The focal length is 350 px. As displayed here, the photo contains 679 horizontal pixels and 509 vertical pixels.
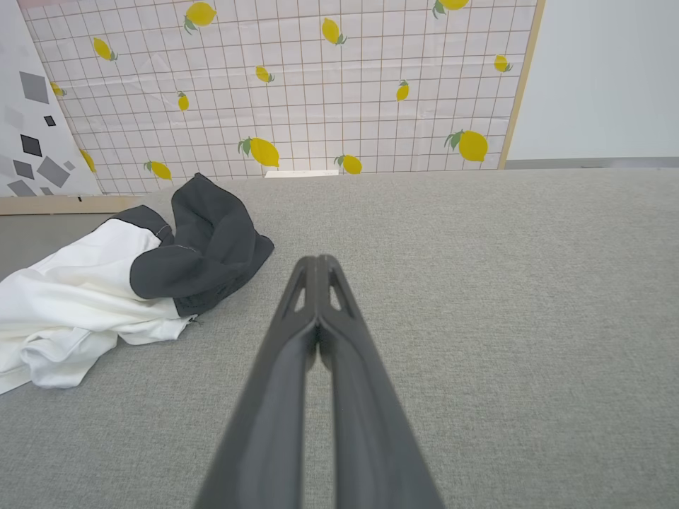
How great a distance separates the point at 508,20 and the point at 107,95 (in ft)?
3.37

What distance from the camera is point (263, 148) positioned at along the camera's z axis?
3.165 feet

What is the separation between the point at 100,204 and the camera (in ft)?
3.51

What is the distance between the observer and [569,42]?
0.99m

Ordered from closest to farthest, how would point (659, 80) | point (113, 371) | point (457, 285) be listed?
point (113, 371), point (457, 285), point (659, 80)

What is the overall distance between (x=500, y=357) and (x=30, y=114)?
1.28m

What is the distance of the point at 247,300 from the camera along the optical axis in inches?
11.69

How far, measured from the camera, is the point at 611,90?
1.07 metres

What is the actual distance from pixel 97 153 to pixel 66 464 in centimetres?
104.0

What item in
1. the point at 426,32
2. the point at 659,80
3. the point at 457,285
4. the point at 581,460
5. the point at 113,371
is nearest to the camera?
the point at 581,460

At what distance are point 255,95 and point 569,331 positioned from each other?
0.86m

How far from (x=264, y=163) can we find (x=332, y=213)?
2.182ft

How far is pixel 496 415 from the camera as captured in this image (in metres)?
0.23

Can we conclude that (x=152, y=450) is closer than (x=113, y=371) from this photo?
Yes

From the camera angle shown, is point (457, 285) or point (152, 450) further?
point (457, 285)

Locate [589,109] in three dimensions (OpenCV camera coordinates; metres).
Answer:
(0.776, -0.451, 1.104)

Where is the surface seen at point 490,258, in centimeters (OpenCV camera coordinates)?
(13.9, 0.3, 33.3)

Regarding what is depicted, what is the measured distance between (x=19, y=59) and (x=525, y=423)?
1.28 meters

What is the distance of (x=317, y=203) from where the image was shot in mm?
422

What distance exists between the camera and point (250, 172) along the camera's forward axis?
100.9 cm

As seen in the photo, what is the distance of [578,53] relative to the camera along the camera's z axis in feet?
3.29

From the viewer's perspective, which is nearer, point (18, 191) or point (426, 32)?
point (426, 32)

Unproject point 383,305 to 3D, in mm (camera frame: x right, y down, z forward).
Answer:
(36, 42, 290)
